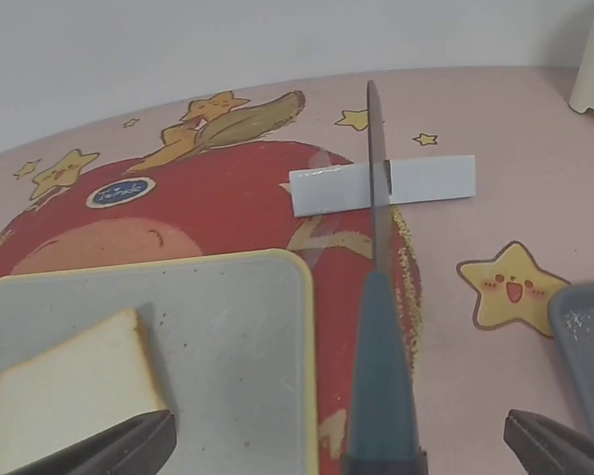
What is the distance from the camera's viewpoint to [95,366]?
15.4 cm

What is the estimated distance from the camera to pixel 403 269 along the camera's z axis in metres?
0.181

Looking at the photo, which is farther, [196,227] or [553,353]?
[196,227]

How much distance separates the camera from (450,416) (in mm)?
125

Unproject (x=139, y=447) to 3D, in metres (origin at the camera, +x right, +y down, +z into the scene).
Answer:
(-0.042, 0.054, 0.079)

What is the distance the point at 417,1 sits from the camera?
0.316 metres

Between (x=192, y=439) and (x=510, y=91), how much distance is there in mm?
400

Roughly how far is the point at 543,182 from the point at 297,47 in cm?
28.7

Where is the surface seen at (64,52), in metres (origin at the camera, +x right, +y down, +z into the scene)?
(-0.277, -0.215, 0.348)

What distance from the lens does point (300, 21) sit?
1.112 ft

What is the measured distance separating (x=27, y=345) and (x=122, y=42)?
1.075 feet

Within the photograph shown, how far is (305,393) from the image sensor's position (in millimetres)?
142

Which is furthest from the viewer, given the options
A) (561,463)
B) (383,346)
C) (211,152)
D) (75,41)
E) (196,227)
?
(75,41)

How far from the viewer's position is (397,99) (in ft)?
1.046

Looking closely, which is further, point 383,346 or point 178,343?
point 178,343

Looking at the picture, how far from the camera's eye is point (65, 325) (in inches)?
7.48

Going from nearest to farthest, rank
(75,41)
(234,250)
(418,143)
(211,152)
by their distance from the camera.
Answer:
1. (234,250)
2. (418,143)
3. (211,152)
4. (75,41)

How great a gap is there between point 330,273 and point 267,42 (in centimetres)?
29.1

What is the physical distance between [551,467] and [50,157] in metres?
0.491

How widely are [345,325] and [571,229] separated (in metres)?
0.155

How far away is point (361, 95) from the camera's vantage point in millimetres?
334

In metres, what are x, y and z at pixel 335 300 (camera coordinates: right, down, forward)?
(0.019, 0.032, 0.174)

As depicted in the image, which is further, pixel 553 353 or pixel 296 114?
pixel 296 114
